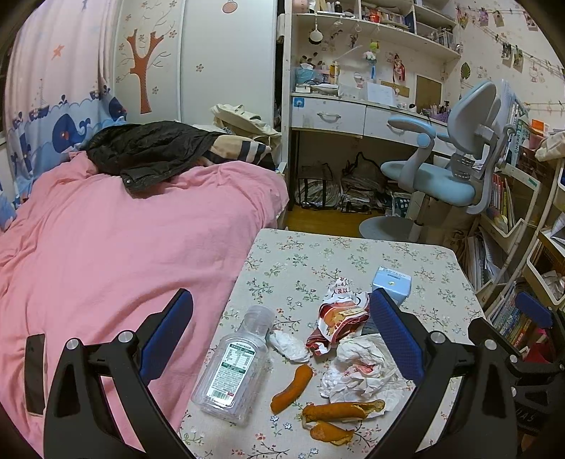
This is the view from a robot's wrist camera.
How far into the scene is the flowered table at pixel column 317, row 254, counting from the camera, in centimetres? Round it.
45 cm
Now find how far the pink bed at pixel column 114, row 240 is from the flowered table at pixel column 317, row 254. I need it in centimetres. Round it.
42 cm
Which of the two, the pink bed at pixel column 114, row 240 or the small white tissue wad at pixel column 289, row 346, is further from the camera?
the pink bed
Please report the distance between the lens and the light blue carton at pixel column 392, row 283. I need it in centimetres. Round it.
22 cm
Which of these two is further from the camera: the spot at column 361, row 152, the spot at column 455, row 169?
the spot at column 361, row 152
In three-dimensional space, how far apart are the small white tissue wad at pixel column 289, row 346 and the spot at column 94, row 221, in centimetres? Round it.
49 cm
